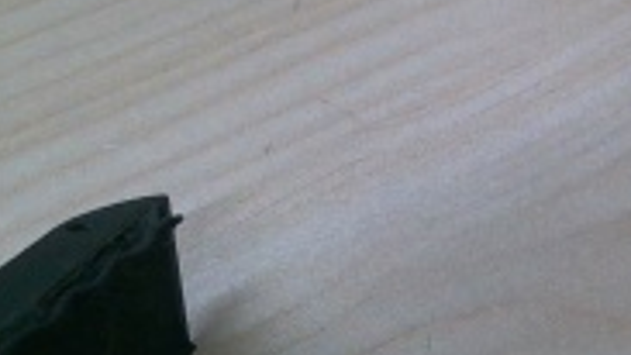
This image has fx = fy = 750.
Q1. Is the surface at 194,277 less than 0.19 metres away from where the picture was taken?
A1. yes

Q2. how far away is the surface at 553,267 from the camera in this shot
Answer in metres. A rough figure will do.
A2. 0.10

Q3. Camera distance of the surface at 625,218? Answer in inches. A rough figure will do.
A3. 4

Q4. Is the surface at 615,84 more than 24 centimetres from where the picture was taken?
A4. no

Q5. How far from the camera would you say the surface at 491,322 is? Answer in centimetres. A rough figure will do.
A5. 10

